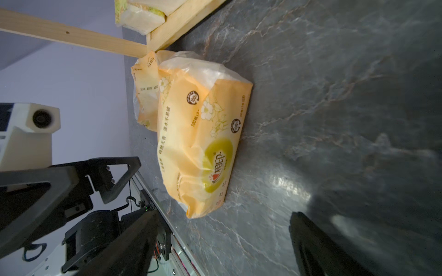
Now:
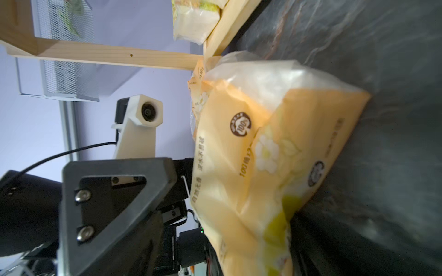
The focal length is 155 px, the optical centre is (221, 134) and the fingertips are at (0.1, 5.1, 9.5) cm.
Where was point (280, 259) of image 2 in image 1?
[211, 175]
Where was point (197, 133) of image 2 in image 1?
[164, 104]
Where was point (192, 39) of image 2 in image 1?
[136, 30]
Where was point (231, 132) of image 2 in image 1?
[187, 102]
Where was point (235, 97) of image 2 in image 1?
[190, 82]
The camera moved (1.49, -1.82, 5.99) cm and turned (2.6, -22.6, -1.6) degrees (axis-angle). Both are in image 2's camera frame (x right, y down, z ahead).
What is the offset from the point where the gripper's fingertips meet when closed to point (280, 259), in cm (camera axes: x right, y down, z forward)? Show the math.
Match in image 1: (211, 175)
Lens distortion: small
Without the rotation = (211, 175) rotated by (-2.6, 22.6, 1.6) degrees = (273, 186)
Shift in y = 186 - 259 = -73 px
Pixels from centre = 186 - 134 = 52 px
Depth = (focal length * move down - pixels from centre * move ahead) / shift = (155 * (-1.82) - 52 * 5.99) / (-73) = (-282.1 - 311.48) / (-73) = -593.58 / (-73) = 8.1 cm
Right of the camera ~ 3.1 cm
Down from the camera ~ 6.1 cm
From the fingertips = (right, down, depth) - fingertips = (3.1, 6.1, 8.1) - (0.1, 5.1, 9.5) = (3.0, 1.0, -1.4) cm
Between the fingers? maybe
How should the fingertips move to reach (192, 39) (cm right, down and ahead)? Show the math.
Match in image 1: (136, 30)
Lens distortion: small
Without the rotation = (136, 30) rotated by (-2.6, 22.6, 1.6) degrees = (208, 50)
Shift in x = 208 - 192 = 16 px
Pixels from centre = 208 - 221 = -13 px
Depth = (focal length * move right - pixels from centre * move ahead) / shift = (155 * 1.49 - (-13) * 5.99) / 16 = (230.95 - (-77.87)) / 16 = 308.82 / 16 = 19.3 cm
Right of the camera ~ -3.7 cm
Down from the camera ~ -11.0 cm
From the fingertips = (right, down, depth) - fingertips = (-3.7, -11.0, 19.3) - (0.1, 5.1, 9.5) = (-3.8, -16.1, 9.8) cm
Between the fingers? no
